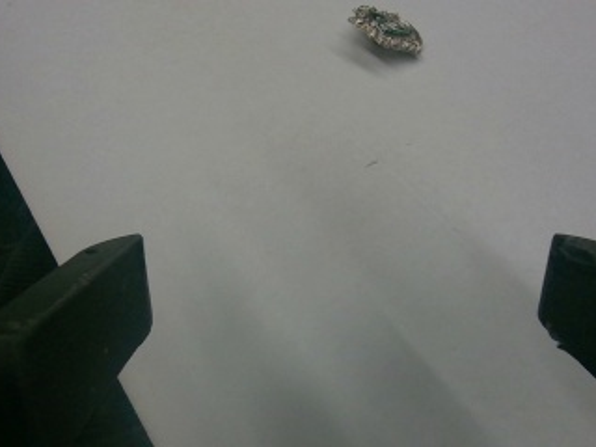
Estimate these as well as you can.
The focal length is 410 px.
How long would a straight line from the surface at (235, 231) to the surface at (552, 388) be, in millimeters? 117 millimeters.
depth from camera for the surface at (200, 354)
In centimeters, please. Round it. 13 centimeters.
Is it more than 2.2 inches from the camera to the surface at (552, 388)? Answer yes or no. Yes.
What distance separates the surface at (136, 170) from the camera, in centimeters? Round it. 17 centimeters.
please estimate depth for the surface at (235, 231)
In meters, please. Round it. 0.15 meters.
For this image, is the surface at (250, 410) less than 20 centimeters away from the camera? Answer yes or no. Yes.
